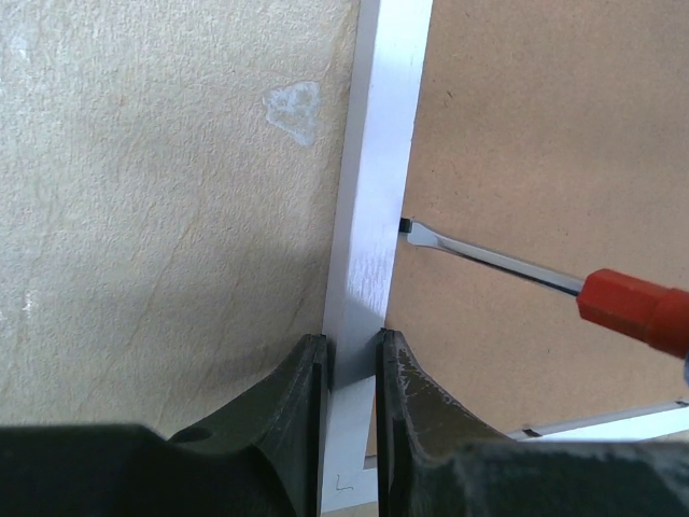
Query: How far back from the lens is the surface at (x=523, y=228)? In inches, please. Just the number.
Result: 6.3
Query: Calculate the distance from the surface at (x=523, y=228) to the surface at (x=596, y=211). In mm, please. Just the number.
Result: 35
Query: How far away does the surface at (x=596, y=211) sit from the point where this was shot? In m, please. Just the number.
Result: 0.170
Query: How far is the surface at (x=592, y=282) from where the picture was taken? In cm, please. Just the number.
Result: 8.9
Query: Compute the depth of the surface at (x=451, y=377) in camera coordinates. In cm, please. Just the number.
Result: 16.9
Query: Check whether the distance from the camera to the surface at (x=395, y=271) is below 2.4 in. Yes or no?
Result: no
